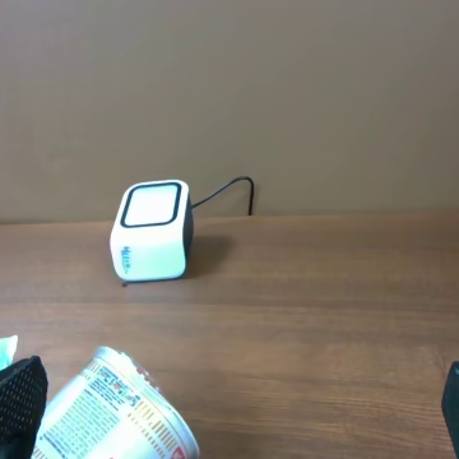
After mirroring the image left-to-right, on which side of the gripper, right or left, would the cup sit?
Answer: Right.
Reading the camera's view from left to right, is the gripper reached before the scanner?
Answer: No.
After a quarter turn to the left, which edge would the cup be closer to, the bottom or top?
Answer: Bottom.
